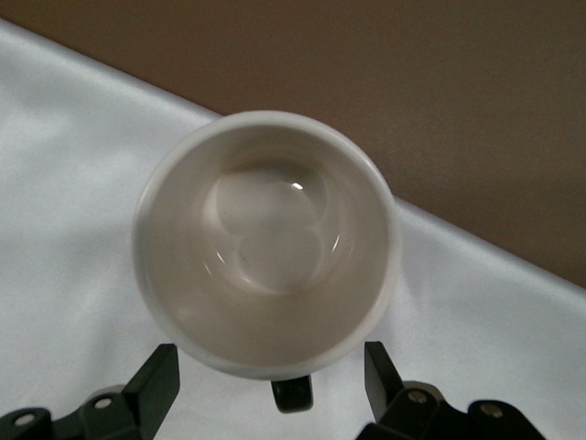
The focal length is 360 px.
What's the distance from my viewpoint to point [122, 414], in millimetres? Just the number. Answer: 100
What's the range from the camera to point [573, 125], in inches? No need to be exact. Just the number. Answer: 8
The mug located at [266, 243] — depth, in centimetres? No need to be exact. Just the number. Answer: 21
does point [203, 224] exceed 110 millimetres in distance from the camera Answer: Yes.
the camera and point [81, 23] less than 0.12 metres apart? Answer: No.
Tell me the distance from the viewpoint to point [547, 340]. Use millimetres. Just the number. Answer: 216
